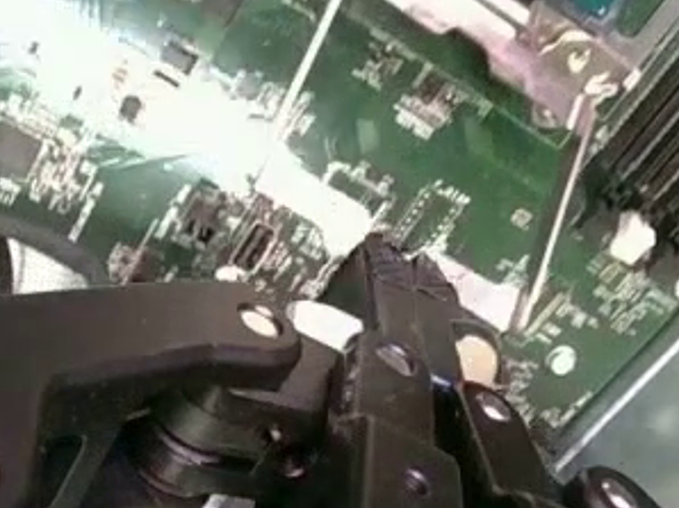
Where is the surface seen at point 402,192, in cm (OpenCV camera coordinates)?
(1.5, -1.4, 21.9)

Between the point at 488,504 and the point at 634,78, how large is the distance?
0.421 feet

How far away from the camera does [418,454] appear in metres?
0.096

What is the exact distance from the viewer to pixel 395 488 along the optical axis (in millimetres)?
87

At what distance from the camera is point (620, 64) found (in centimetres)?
20.2

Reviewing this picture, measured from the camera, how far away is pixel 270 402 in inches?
4.42

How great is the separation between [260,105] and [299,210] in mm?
27

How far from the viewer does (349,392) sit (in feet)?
0.362

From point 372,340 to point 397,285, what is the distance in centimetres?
2.6

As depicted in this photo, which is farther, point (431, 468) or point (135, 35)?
point (135, 35)

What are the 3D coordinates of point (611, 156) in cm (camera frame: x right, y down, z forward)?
(6.2, -2.2, 21.2)

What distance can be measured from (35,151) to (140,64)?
0.109 ft

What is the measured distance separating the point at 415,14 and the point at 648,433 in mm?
127

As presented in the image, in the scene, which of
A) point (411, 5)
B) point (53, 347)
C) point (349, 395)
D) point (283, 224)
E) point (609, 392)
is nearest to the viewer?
point (53, 347)

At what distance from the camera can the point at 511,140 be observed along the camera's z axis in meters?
0.213

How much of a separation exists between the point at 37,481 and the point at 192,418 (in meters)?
0.039

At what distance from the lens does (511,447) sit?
0.118m

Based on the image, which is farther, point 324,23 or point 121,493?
point 324,23

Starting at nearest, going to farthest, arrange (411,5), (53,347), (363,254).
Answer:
(53,347), (363,254), (411,5)

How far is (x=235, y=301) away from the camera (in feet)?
0.391

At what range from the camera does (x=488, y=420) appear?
0.125 m

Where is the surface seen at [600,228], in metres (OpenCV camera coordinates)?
(0.058, -0.005, 0.204)
